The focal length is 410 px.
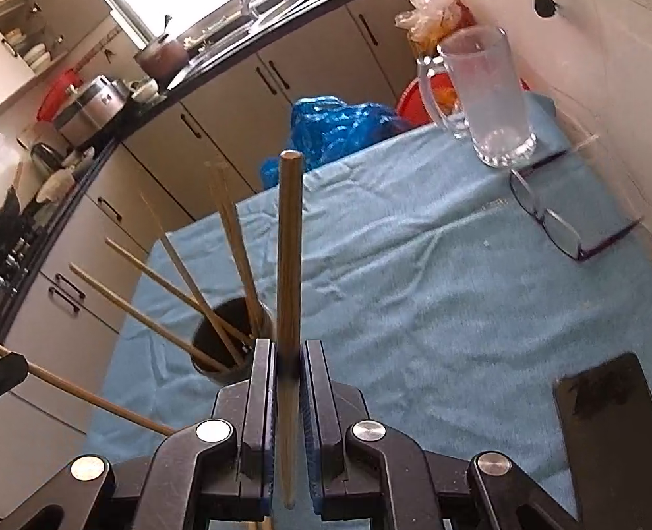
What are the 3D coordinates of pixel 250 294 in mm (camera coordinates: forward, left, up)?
(327, 61, -24)

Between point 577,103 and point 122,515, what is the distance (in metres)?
0.786

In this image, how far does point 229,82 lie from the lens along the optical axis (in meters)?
1.360

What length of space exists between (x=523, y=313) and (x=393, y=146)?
0.331 m

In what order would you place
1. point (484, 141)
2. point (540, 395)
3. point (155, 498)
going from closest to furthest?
point (155, 498) < point (540, 395) < point (484, 141)

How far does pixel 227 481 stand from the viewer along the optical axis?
0.226 feet

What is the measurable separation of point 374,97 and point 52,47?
171.6cm

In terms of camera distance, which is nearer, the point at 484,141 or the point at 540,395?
the point at 540,395

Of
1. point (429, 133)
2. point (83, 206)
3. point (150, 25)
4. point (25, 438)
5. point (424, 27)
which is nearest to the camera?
point (429, 133)

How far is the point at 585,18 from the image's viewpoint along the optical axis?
390mm

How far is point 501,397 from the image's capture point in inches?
11.45

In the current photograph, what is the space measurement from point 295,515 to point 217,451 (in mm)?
289

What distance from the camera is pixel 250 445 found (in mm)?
76

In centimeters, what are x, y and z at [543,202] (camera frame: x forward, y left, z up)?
(37.8, -22.9, 6.2)

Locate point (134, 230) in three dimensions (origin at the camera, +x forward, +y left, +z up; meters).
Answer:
(1.473, 0.753, 0.133)

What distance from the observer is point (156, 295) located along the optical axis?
61.8cm

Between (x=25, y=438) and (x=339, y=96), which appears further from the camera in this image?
(x=339, y=96)

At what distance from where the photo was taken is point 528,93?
512 millimetres

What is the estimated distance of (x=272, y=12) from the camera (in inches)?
55.65

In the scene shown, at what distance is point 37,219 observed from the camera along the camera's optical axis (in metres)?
1.295

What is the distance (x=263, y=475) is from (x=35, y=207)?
1846mm

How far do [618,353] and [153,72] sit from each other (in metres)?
1.939

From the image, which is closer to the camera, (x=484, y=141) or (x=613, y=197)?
(x=613, y=197)
